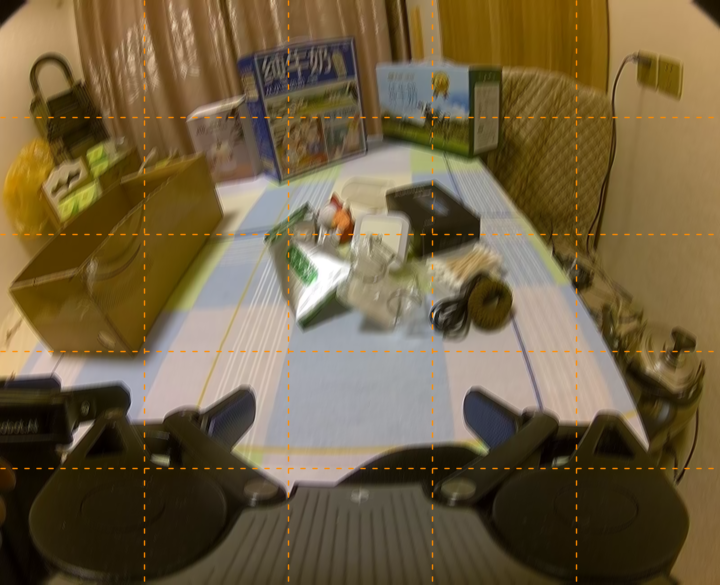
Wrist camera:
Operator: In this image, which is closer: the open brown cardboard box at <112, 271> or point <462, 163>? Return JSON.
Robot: {"value": "open brown cardboard box at <112, 271>"}
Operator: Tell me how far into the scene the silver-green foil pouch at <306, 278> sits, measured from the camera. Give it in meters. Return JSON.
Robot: {"value_m": 0.348}
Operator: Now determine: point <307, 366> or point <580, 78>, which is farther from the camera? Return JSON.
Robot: {"value": "point <580, 78>"}
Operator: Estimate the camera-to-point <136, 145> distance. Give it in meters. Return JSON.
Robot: {"value_m": 1.521}
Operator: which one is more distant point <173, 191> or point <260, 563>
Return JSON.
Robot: {"value": "point <173, 191>"}
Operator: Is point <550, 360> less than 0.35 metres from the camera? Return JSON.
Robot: {"value": true}
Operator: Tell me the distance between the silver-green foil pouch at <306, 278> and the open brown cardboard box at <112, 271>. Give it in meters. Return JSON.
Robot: {"value_m": 0.223}
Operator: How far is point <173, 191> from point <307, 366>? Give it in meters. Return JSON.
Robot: {"value_m": 0.329}
